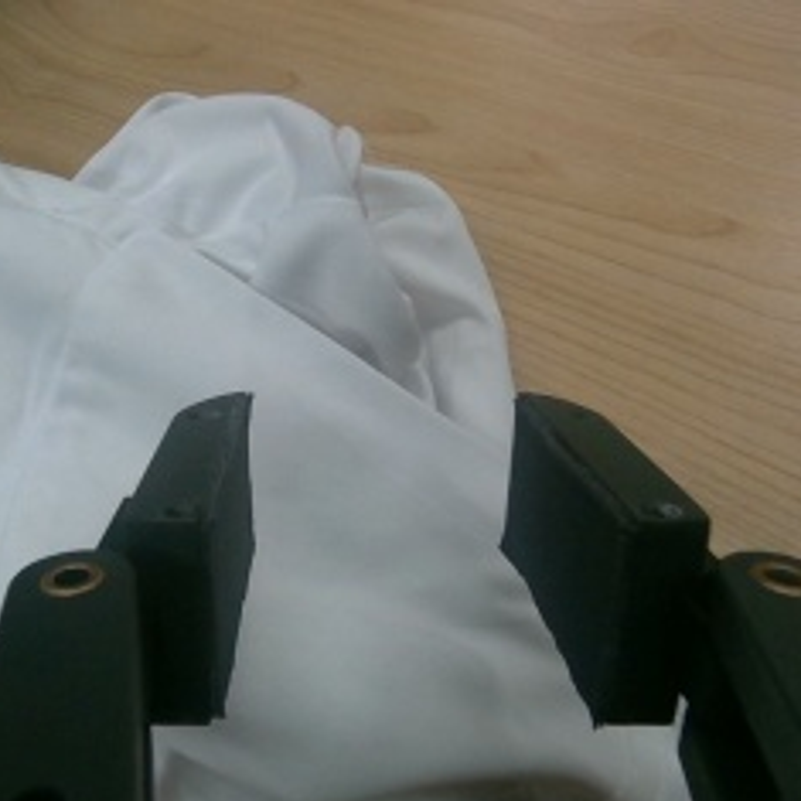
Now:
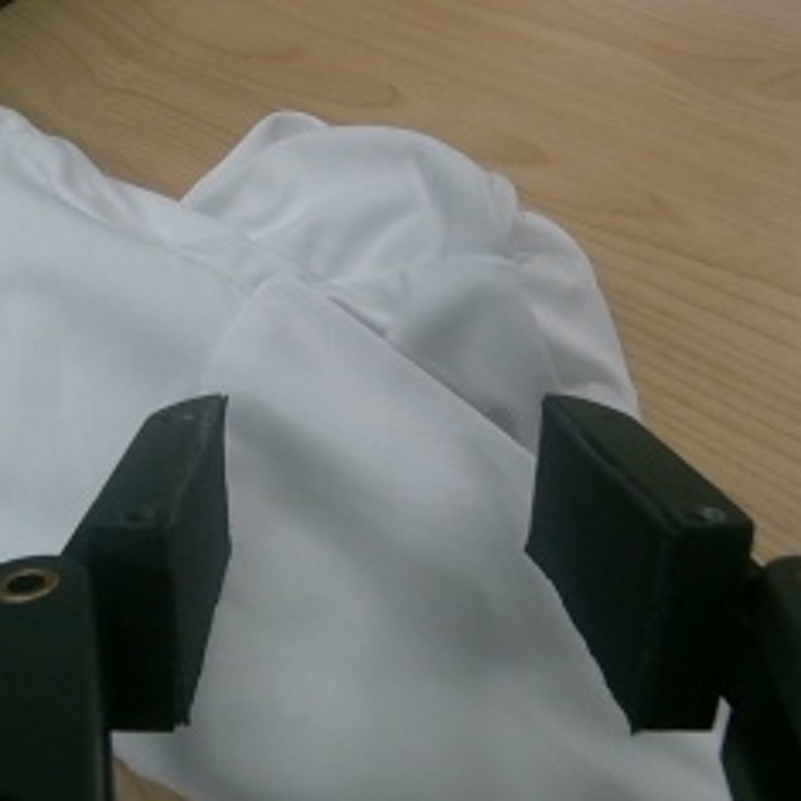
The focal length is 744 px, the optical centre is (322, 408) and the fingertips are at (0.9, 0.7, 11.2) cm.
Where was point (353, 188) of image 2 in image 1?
[218, 151]
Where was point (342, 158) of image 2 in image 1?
[209, 125]
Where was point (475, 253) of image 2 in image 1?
[321, 195]
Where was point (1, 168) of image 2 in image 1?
out of view
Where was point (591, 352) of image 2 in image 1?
[452, 287]
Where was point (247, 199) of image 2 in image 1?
[127, 171]
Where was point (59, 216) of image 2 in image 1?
out of view
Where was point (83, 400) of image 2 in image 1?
out of view
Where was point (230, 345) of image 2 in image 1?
[92, 292]
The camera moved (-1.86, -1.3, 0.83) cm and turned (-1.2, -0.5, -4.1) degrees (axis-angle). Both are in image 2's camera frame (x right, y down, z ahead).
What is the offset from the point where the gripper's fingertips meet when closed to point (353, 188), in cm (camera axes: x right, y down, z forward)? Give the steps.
In image 1: (218, 151)
Lens distortion: small
Corrected for the turn = (218, 151) rotated by (1.2, 0.5, 4.1) degrees = (243, 127)
Parallax in x = 243 − 353 = -110 px
Pixels from centre = 243 − 322 = -79 px
Depth = (focal length × move right − pixels from centre × move ahead) / parallax = (744 × (-1.86) − (-79) × 0.83) / (-110) = (-1383.84 − (-65.57)) / (-110) = -1318.27 / (-110) = 12.0 cm
Right of the camera = (x − centre x) × depth / focal length = (353 − 322) × 12.0 / 744 = 0.5 cm
Down from the camera = (y − centre y) × depth / focal length = (188 − 408) × 12.0 / 744 = -3.5 cm
Offset = (right, down, depth) − fingertips = (0.5, -3.5, 12.0) − (0.9, 0.7, 11.2) = (-0.4, -4.2, 0.8) cm
Would closing now pinch that exact spot? no
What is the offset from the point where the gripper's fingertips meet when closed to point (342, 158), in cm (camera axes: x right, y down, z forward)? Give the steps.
In image 1: (209, 125)
Lens distortion: small
Corrected for the turn = (209, 125) rotated by (1.2, 0.5, 4.1) degrees = (236, 100)
Parallax in x = 236 − 342 = -106 px
Pixels from centre = 236 − 322 = -86 px
Depth = (focal length × move right − pixels from centre × move ahead) / parallax = (744 × (-1.86) − (-86) × 0.83) / (-106) = (-1383.84 − (-71.38)) / (-106) = -1312.46 / (-106) = 12.4 cm
Right of the camera = (x − centre x) × depth / focal length = (342 − 322) × 12.4 / 744 = 0.3 cm
Down from the camera = (y − centre y) × depth / focal length = (158 − 408) × 12.4 / 744 = -4.2 cm
Offset = (right, down, depth) − fingertips = (0.3, -4.2, 12.4) − (0.9, 0.7, 11.2) = (-0.6, -4.9, 1.2) cm
Would closing now pinch that exact spot? no
